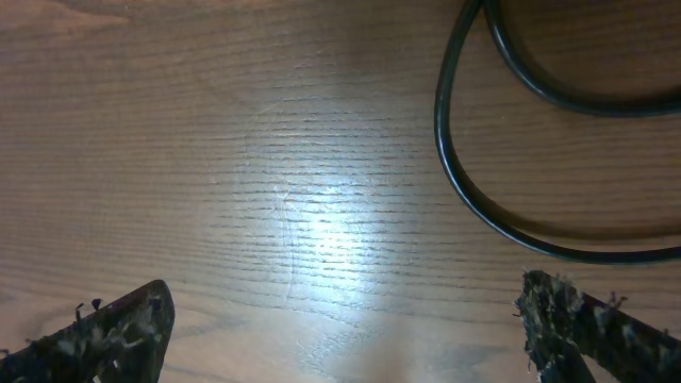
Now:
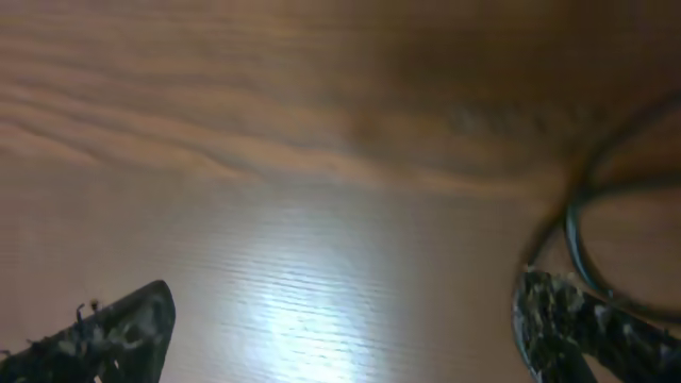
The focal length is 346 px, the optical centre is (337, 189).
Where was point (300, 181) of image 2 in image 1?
[166, 14]
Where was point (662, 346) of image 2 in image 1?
on the gripper
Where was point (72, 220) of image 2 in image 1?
out of view
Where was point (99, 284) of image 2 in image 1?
[22, 178]
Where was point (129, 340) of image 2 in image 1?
on the gripper
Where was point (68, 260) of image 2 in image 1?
out of view
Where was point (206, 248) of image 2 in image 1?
[101, 119]
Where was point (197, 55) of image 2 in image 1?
out of view
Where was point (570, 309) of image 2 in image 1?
on the gripper
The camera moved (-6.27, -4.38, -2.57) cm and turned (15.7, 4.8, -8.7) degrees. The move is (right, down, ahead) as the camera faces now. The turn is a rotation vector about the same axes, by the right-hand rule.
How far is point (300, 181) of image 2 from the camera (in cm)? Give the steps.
Same point in image 1: (166, 14)
Lens distortion: small
Without the rotation = (166, 14) rotated by (-15.7, -4.8, 8.7) degrees = (169, 93)
Disparity in x = 169 - 300 = -131 px
Pixels from centre = 169 - 337 = -168 px
Depth = (focal length · move right - pixels from centre · move ahead) / disparity = (346 · (-6.27) - (-168) · (-2.57)) / (-131) = (-2169.42 - 431.76) / (-131) = -2601.18 / (-131) = 19.9 cm
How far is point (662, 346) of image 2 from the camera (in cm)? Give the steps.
Same point in image 1: it moves with the camera, so can't triangulate
Estimated depth ≈ 5.8 cm
